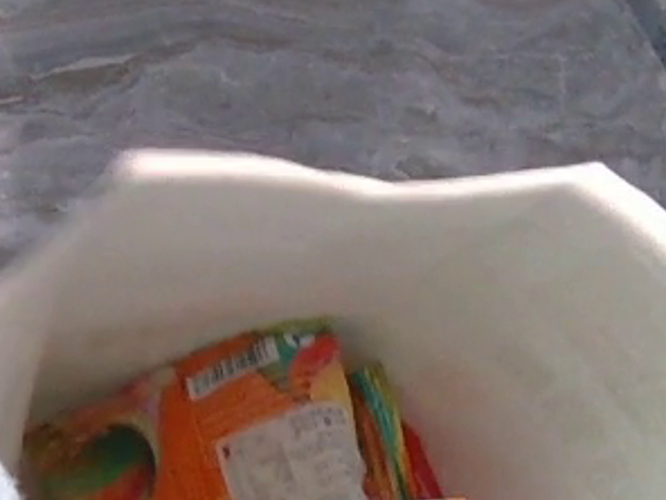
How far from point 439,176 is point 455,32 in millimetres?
123

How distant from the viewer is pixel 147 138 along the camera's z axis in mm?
495

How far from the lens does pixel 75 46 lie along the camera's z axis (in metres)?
0.501

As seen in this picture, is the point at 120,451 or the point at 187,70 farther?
the point at 187,70

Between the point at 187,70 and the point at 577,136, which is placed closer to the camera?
the point at 187,70

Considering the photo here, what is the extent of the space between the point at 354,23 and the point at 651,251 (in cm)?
41.2

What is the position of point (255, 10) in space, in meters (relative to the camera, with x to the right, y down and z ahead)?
(-0.050, -0.149, 0.574)

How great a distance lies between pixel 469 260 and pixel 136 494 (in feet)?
0.434

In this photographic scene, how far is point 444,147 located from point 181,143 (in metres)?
0.181

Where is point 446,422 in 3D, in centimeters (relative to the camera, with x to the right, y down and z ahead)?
(3.7, 5.7, 29.6)

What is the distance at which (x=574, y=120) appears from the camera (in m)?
0.665

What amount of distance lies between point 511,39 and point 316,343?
44.0 centimetres

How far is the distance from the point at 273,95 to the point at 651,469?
0.356 meters

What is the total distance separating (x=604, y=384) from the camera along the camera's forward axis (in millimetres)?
257

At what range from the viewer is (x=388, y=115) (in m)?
0.586

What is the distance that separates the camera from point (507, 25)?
2.223ft

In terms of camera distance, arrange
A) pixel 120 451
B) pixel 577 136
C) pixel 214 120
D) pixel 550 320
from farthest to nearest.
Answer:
pixel 577 136 > pixel 214 120 > pixel 120 451 > pixel 550 320

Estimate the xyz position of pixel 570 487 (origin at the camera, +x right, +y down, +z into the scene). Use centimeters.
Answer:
(7.0, 7.1, 26.9)

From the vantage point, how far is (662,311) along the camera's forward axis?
236 millimetres

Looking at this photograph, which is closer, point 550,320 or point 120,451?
point 550,320

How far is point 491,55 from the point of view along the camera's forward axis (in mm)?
656

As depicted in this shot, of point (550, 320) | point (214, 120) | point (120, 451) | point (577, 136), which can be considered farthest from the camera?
point (577, 136)

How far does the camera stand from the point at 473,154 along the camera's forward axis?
60.6 centimetres
